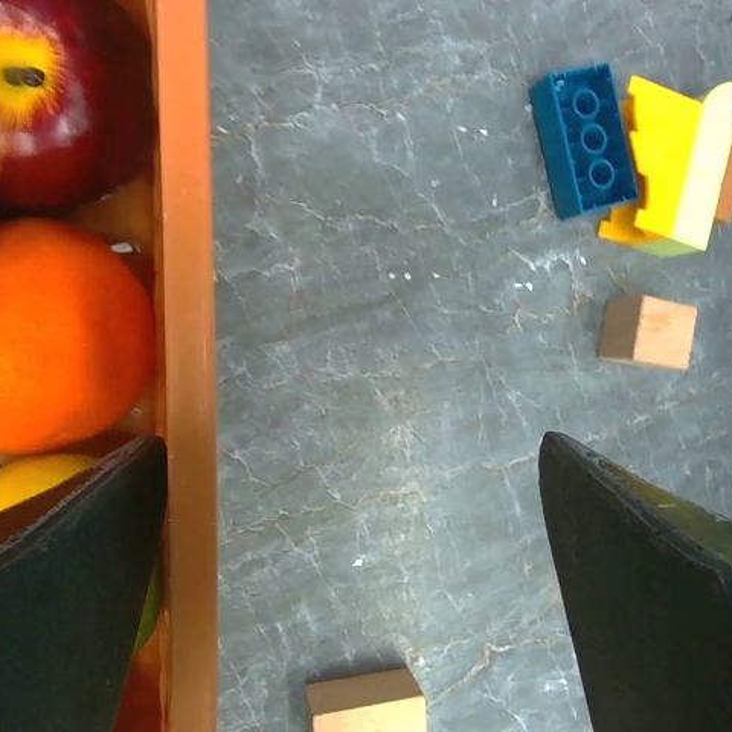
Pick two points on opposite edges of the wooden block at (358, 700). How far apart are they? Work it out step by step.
Real size ≈ 5.0 cm
Edge pixels: (308, 700), (424, 700)
Size in pixels = 424 - 308 = 116 px
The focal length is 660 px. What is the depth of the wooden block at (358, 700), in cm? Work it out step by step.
Depth = focal length × real size / size in pixels = 660 × 5.0 / 116 = 28.4 cm
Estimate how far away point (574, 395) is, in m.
0.323
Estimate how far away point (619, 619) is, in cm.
10.1
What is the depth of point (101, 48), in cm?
17.0
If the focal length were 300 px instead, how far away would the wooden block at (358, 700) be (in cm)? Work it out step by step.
Depth = focal length × real size / size in pixels = 300 × 5.0 / 116 = 12.9 cm
